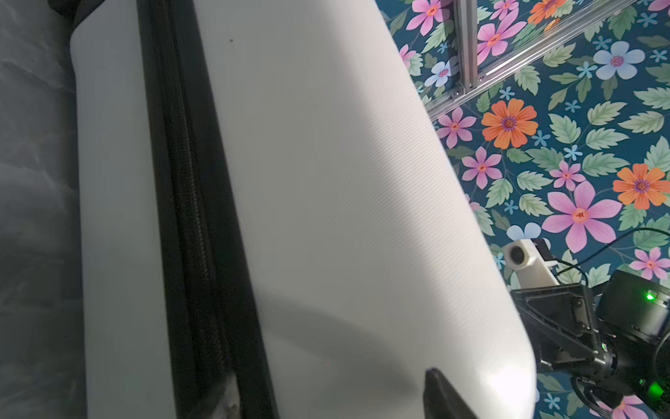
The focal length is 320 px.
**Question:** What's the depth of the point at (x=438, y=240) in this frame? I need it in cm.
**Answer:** 10.4 centimeters.

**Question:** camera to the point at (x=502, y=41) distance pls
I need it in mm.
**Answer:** 703 millimeters, roughly.

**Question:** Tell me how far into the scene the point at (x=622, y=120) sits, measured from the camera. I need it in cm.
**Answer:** Estimated at 67.3 centimeters.

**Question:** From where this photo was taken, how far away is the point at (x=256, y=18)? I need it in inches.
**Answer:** Around 5.3 inches.

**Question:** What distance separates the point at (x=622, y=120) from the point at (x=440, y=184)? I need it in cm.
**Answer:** Roughly 82.3 centimeters in a straight line.

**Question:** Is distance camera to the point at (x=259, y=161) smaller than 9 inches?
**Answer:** Yep.

